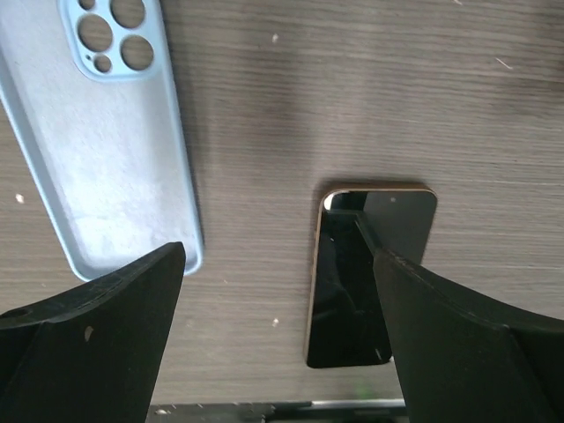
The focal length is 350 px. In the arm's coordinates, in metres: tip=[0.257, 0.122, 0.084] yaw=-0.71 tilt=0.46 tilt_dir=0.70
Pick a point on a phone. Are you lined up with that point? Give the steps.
Phone: at (363, 219)
Spot straight below the gripper: (269, 193)
Error right in the picture ~ 0.058 m
Error up in the picture ~ -0.017 m
Picture right, in the arm's axes = (cos(yaw), sin(yaw)) = (cos(-0.71), sin(-0.71)) = (0.758, -0.652)
Picture up, in the arm's axes = (-sin(yaw), cos(yaw)) = (0.652, 0.758)
Move = error right * picture right + error up * picture up = 0.058 * (0.758, -0.652) + (-0.017) * (0.652, 0.758) = (0.033, -0.051) m
Target = tip + move = (0.257, 0.122) + (0.033, -0.051) = (0.290, 0.071) m
Distance to move = sqrt(0.033**2 + (-0.051)**2) = 0.061 m
Lined up (within 0.02 m)? 0.061 >= 0.02, so no
